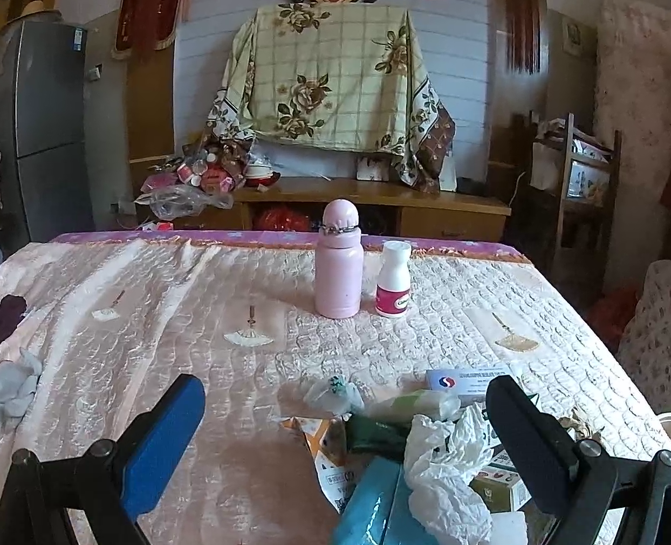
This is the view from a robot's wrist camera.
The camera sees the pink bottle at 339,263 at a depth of 44.2 cm.
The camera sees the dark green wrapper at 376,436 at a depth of 23.8 cm.
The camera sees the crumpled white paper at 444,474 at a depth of 18.9 cm.
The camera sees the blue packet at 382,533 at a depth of 17.1 cm.
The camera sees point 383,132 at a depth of 143.4 cm.
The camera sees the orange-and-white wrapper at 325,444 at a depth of 23.9 cm.
